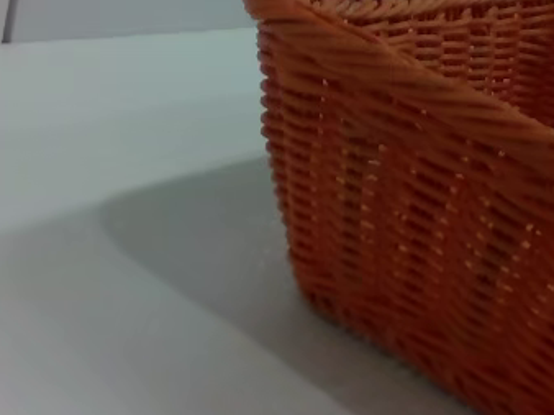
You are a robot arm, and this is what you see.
sensor-to-point (192,366) distance (millimetres): 302
more distant of point (125,107) / point (361,258): point (125,107)
distance between point (489,163) and point (192,366) (millimetres): 108
